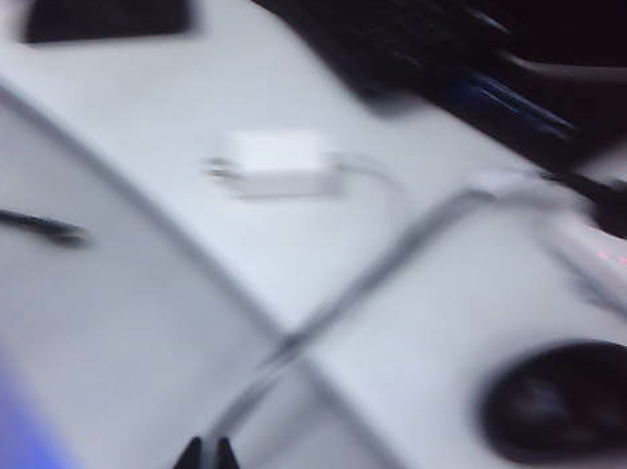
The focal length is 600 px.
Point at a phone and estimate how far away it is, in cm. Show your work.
Position in the image: (103, 13)
Edges: (25, 18), (192, 8)
Size in the image = sqrt((192 - 25)^2 + (18 - 8)^2) = 167 px
Actual size ≈ 15.5 cm
Distance = focal length * actual size / size in the image = 600 * 15.5 / 167 = 55.7 cm
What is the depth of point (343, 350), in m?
0.36
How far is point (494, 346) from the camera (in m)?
0.36
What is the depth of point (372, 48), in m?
0.50
